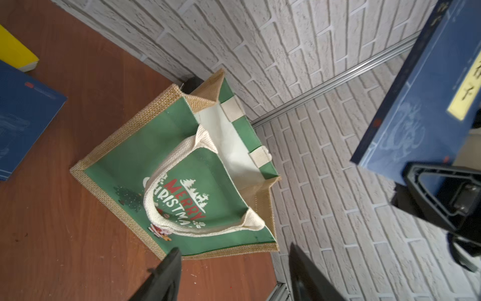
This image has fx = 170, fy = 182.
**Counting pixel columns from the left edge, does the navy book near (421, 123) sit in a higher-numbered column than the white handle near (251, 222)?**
Yes

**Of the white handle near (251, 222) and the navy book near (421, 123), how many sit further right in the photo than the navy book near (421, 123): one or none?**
None

